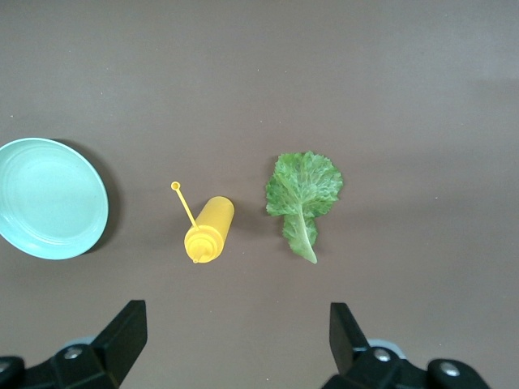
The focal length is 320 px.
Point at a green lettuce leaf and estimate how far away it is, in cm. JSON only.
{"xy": [305, 184], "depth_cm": 48.3}
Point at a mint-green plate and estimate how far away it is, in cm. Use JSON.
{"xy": [53, 192], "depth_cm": 50.6}
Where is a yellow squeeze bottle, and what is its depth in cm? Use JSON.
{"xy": [204, 241], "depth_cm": 36.2}
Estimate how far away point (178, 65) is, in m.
0.46
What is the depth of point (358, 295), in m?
0.55
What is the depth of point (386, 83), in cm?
45.8
